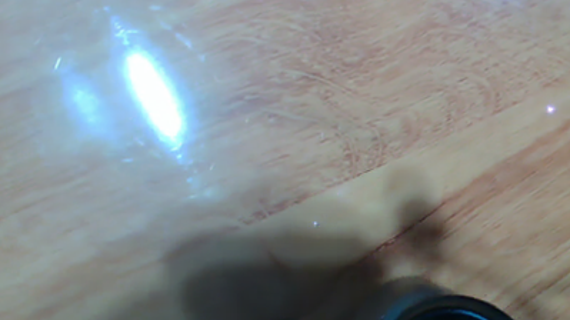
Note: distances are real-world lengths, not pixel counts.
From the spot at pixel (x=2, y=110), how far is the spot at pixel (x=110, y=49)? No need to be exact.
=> Straight-line distance, the spot at pixel (x=2, y=110) to the spot at pixel (x=110, y=49): 2 inches.
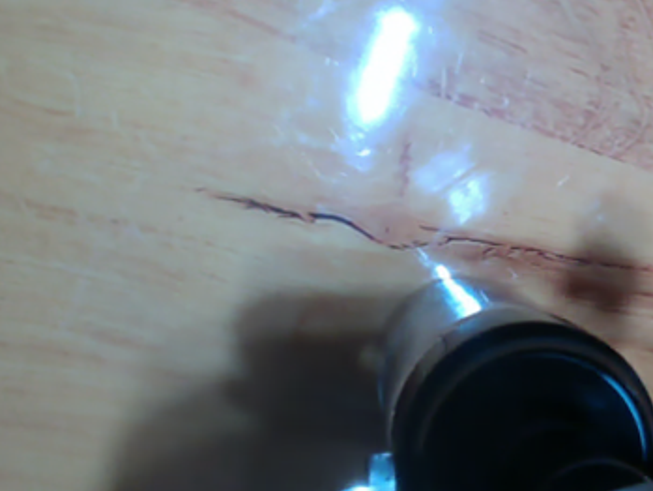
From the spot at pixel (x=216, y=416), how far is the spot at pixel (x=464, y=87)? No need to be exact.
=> Straight-line distance, the spot at pixel (x=216, y=416) to the spot at pixel (x=464, y=87): 6 inches.
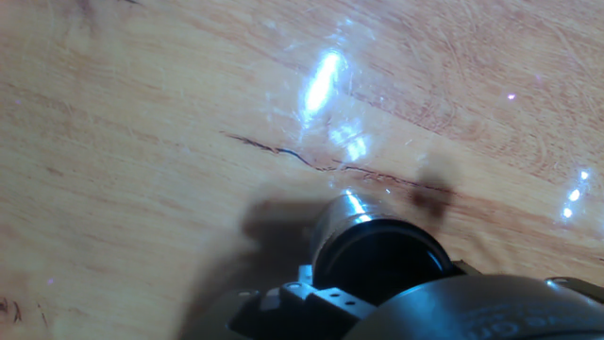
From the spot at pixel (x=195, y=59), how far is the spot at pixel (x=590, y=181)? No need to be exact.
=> Straight-line distance, the spot at pixel (x=195, y=59) to the spot at pixel (x=590, y=181): 11 inches.
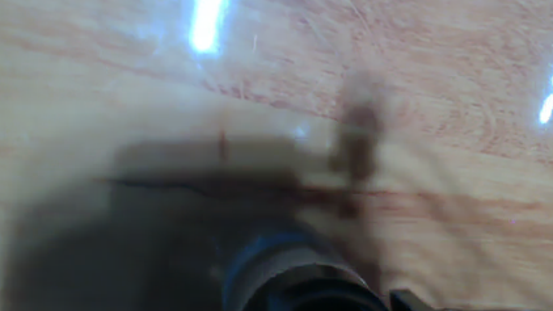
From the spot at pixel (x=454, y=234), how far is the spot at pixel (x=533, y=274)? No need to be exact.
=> Straight-line distance, the spot at pixel (x=454, y=234) to the spot at pixel (x=533, y=274): 2 inches.
